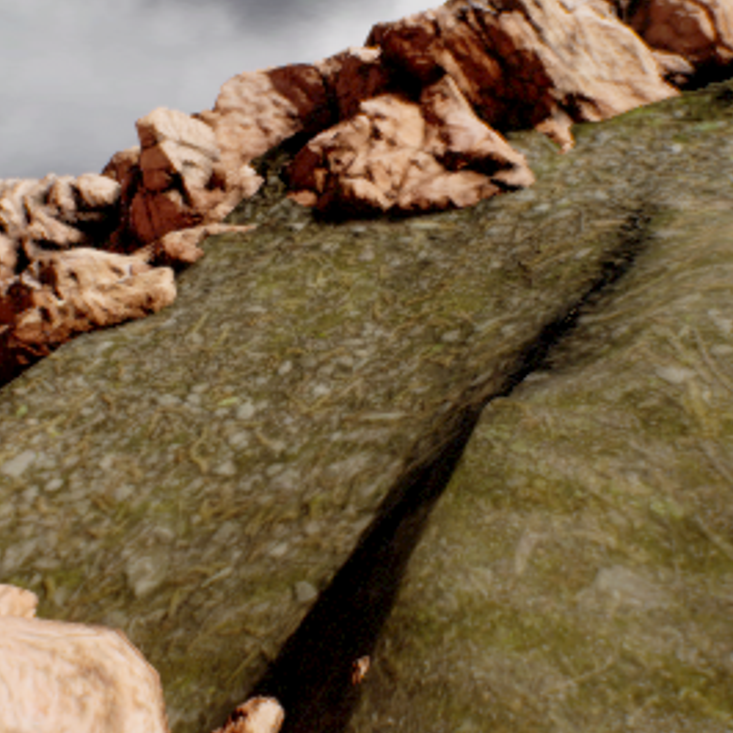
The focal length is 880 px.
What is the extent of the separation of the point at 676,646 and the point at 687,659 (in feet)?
0.98

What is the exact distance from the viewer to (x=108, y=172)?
7080 centimetres

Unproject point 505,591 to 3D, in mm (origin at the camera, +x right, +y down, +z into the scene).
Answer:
(2301, 3678, 15323)

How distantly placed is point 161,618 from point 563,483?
12490 mm

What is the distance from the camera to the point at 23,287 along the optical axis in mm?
51891

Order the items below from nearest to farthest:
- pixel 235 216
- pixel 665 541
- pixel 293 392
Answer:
pixel 665 541 < pixel 293 392 < pixel 235 216

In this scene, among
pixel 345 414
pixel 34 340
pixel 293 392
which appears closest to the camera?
pixel 345 414

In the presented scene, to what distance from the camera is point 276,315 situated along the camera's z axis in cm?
4159

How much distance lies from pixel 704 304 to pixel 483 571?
11.4m

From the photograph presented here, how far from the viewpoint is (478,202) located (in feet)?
161

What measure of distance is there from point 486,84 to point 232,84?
20.0 metres

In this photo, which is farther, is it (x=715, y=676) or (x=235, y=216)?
(x=235, y=216)

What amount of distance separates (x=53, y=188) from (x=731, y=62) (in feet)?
164

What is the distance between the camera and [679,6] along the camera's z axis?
198 feet

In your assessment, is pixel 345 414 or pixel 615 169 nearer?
pixel 345 414

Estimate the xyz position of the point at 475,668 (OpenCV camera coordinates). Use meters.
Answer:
(1.60, 4.44, 13.78)

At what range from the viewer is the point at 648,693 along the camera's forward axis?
43.2 feet

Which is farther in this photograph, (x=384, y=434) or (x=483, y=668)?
(x=384, y=434)

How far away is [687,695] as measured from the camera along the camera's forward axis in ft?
43.0

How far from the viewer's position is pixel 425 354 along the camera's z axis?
114 ft

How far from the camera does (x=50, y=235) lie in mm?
63728

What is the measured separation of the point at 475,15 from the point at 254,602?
4437 centimetres

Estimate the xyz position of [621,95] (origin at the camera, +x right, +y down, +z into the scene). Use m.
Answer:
(16.55, -17.89, 56.74)
